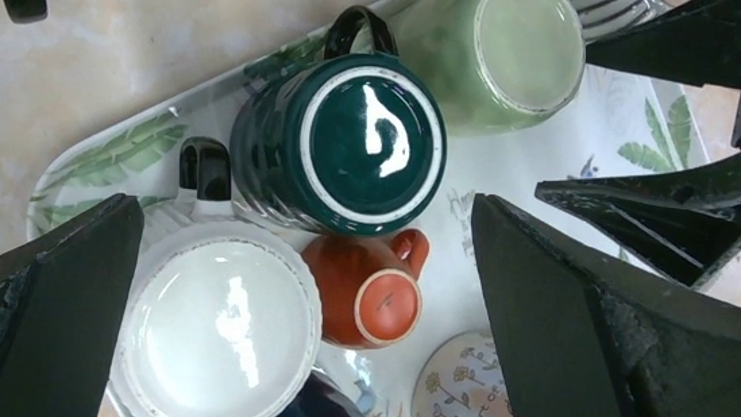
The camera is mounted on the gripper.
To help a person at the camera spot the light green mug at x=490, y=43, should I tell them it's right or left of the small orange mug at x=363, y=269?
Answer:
right
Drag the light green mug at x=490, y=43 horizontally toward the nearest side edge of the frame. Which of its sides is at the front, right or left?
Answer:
right
